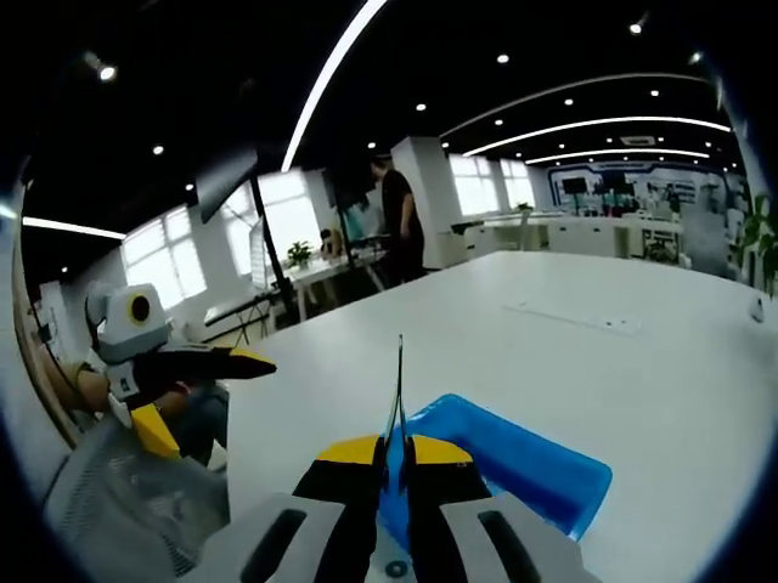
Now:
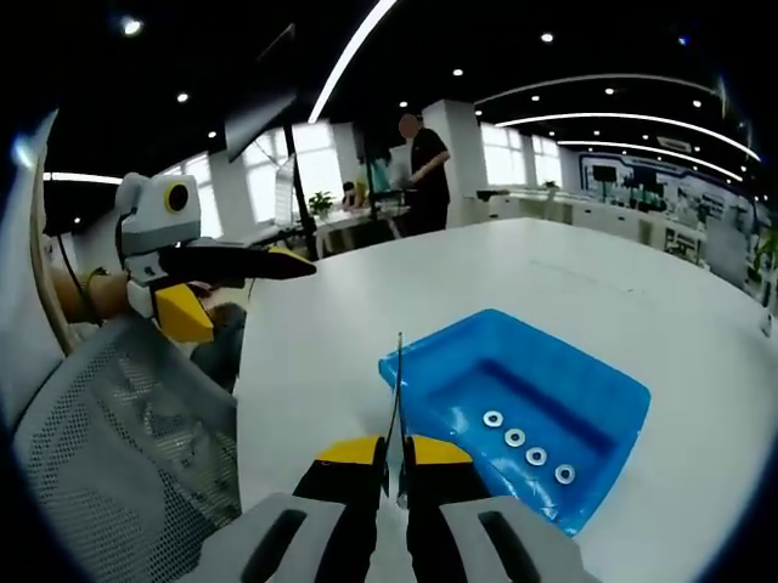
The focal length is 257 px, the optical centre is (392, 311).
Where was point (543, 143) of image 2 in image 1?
[512, 166]
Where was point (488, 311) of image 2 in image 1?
[450, 396]
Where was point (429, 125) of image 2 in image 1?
[397, 166]
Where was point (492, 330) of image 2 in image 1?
[456, 414]
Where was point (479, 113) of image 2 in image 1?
[446, 145]
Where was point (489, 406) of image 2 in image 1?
hidden
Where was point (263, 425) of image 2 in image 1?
[253, 509]
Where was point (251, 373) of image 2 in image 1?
[237, 457]
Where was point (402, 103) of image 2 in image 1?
[371, 144]
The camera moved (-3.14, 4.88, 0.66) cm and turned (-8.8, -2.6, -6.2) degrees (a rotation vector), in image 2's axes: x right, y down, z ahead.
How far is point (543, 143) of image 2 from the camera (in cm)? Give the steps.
Match in image 1: (512, 166)
Lens distortion: too large to triangulate
Depth ~ 442.5 cm
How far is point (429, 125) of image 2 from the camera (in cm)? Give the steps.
Match in image 1: (397, 166)
Lens distortion: too large to triangulate
Depth ~ 323.1 cm
